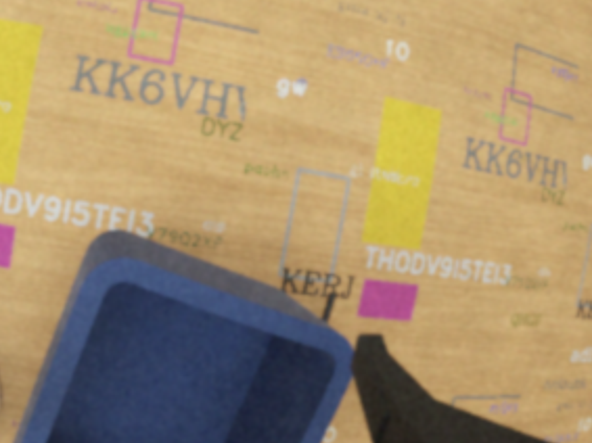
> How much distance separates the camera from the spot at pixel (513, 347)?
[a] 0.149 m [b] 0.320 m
b
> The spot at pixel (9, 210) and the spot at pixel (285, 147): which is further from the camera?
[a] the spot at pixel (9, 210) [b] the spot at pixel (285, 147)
b
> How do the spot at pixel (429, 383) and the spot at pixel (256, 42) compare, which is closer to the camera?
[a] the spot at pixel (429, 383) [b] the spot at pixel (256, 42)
b
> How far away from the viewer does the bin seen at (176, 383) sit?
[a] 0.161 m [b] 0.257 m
b
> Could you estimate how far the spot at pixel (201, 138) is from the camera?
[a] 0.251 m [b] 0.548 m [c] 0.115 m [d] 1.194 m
a
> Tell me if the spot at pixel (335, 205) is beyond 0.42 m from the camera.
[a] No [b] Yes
a
